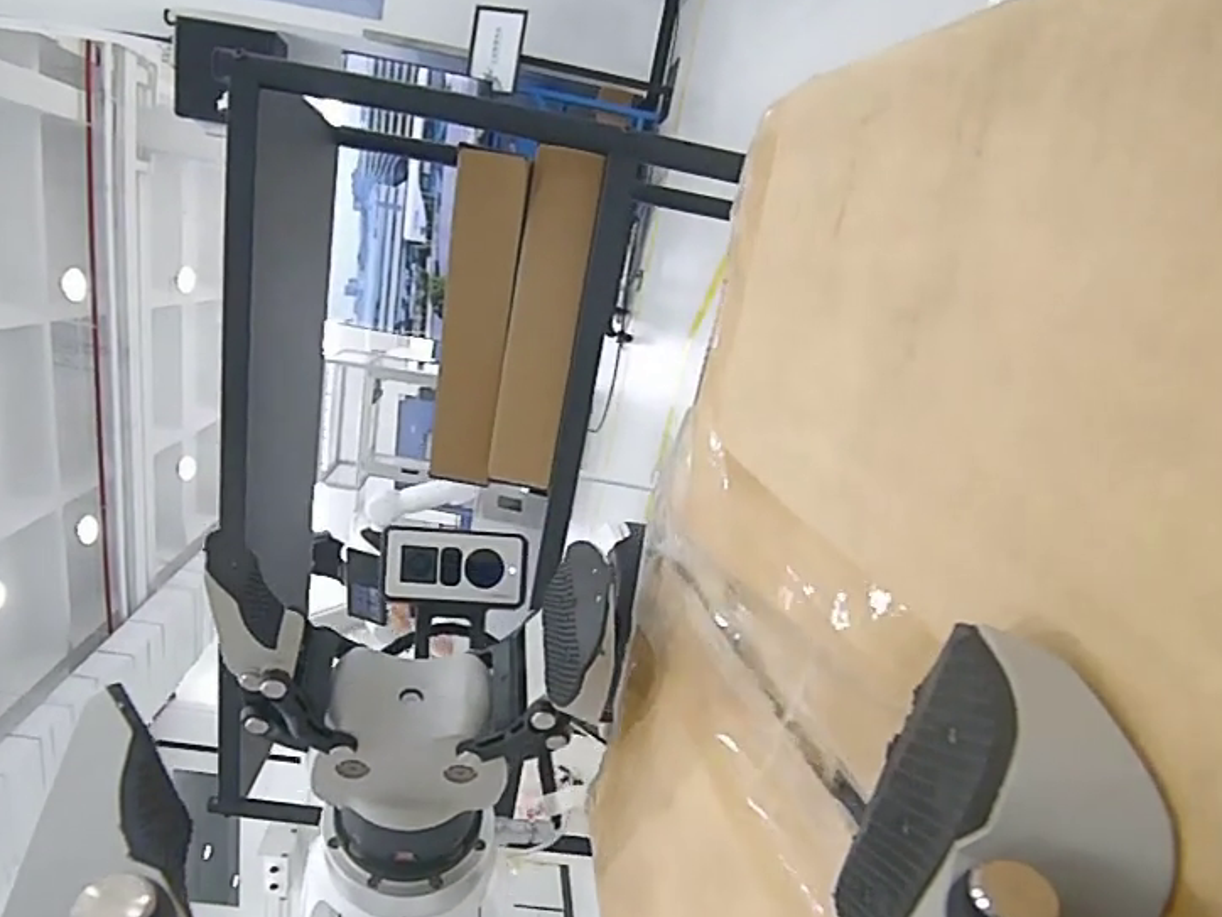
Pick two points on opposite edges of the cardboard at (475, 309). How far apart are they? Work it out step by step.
Real span ≈ 29.2 cm
Endpoints: (455, 479), (495, 152)
Span in pixels = √((495 - 455)² + (479 - 152)²) = 329 px
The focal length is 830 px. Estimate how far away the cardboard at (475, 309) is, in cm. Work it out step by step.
Distance = focal length · real span / span in pixels = 830 · 29.2 / 329 = 73.7 cm
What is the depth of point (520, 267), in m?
0.722
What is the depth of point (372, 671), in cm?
29.1
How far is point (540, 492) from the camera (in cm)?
79.9
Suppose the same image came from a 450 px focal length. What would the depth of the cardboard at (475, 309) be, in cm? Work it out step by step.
Distance = focal length · real span / span in pixels = 450 · 29.2 / 329 = 39.9 cm
